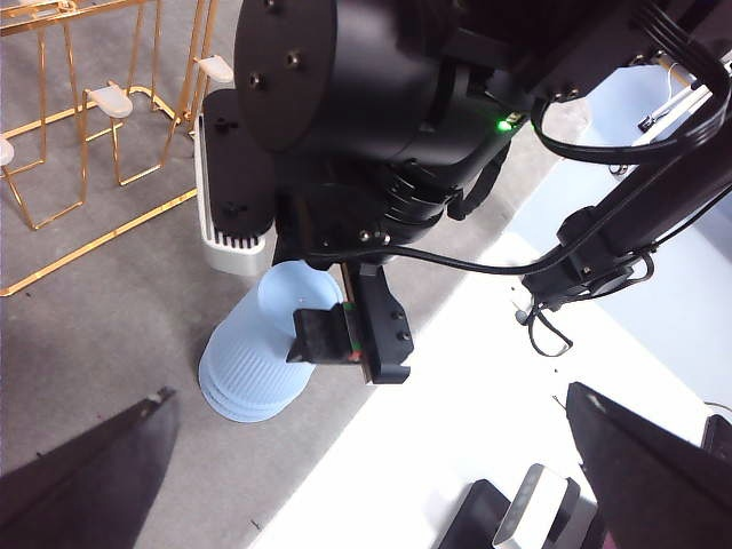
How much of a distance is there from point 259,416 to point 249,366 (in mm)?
78

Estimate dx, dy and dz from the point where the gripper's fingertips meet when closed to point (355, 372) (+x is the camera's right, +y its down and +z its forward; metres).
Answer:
(-0.019, 0.062, 0.365)

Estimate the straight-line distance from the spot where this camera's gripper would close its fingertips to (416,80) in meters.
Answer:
0.104

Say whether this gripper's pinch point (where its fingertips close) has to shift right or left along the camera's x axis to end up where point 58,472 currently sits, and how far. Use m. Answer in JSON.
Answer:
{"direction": "left", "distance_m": 0.052}

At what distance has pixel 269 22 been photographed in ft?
0.555

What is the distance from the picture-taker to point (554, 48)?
0.539 feet

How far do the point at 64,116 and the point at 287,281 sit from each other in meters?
0.313

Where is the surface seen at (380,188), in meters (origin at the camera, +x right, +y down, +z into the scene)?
(0.002, -0.038, 0.227)

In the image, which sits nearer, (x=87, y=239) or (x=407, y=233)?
(x=407, y=233)

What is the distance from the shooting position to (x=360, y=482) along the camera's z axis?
1.456 ft

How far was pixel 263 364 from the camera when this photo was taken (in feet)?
1.156

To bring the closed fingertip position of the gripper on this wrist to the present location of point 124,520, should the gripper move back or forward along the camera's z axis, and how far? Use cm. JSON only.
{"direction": "back", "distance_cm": 2.3}

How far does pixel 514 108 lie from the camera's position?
0.624ft

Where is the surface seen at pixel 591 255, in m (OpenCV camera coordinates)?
(0.224, -0.020, 0.537)

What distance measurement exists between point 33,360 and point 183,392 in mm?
108

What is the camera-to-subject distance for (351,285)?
0.276 m

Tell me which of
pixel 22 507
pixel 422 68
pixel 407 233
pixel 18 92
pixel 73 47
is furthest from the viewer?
pixel 73 47

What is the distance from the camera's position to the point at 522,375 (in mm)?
568

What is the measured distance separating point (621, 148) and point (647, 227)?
341 millimetres

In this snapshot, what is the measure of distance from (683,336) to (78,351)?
7.084 feet

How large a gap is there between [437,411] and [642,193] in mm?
281

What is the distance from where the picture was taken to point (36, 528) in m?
0.078

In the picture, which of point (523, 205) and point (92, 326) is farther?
point (523, 205)

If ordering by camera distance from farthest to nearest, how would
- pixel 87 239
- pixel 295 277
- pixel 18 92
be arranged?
pixel 18 92 > pixel 87 239 > pixel 295 277

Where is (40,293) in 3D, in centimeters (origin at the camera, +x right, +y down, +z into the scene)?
(-26.1, 1.4, 40.8)

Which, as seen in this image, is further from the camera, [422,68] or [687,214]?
[687,214]

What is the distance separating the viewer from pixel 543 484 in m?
0.382
